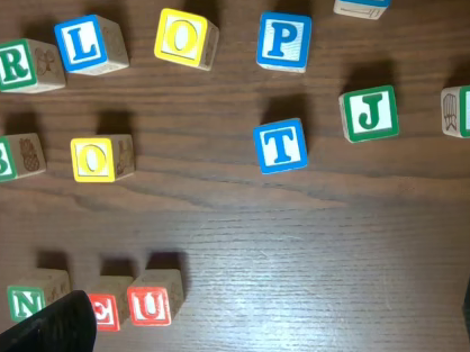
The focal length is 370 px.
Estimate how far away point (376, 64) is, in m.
0.240
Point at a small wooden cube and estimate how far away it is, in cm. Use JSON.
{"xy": [156, 298], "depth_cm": 25.9}
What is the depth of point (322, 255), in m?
0.270
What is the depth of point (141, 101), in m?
0.264
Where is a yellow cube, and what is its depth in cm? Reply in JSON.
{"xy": [187, 35], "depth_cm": 22.1}
